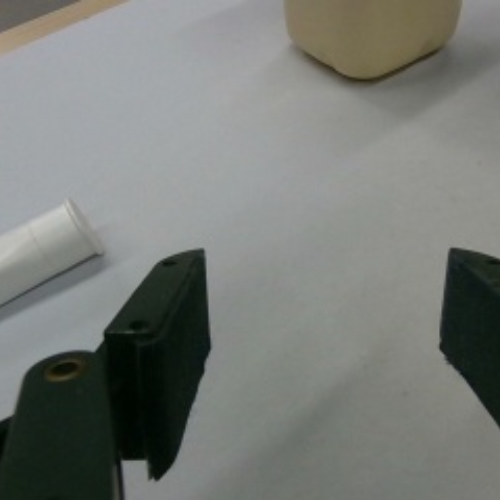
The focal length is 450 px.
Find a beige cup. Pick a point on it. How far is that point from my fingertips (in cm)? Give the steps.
Where the fingertips would meet: pixel (327, 280), depth ≈ 11.4 cm
Beige cup: pixel (365, 36), depth ≈ 23.0 cm
Ahead = object depth − fingertip depth = 23.0 − 11.4 = 11.6 cm
Right of the fingertips ≈ 2.9 cm
Down from the fingertips ≈ -11.7 cm
Straight-line distance = √(ahead² + right² + down²) = √(11.6² + 2.9² + (-11.7)²) = 16.7 cm
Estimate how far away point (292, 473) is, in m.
0.136
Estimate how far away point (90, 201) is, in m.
0.221
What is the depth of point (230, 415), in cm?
14.9
